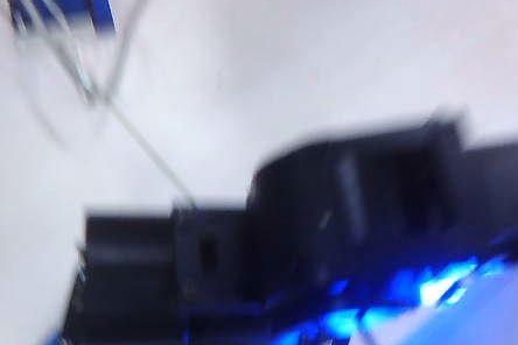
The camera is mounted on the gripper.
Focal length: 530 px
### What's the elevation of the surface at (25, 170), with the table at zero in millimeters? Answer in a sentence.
Measured up from the table, the surface at (25, 170) is at 0 mm.

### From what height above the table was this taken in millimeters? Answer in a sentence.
The lens's height over the table is 444 mm.

